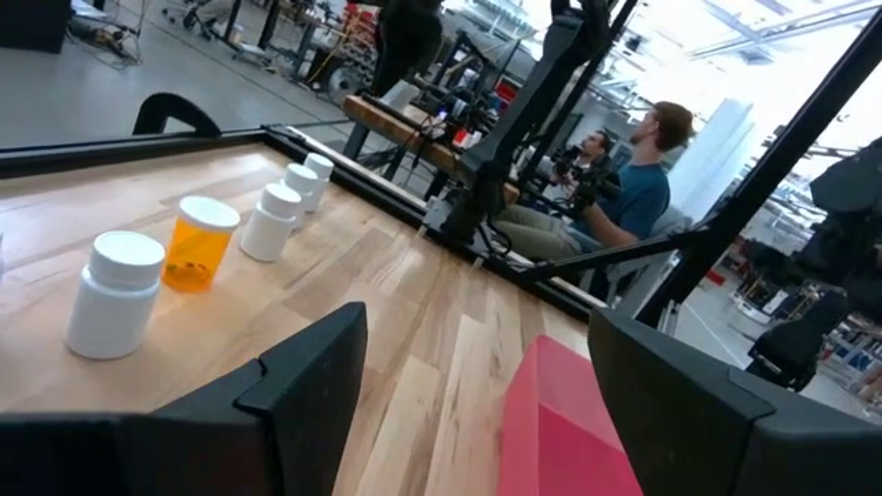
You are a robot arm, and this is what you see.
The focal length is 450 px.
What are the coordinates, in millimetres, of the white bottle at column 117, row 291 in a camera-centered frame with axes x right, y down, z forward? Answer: [-185, 23, 250]
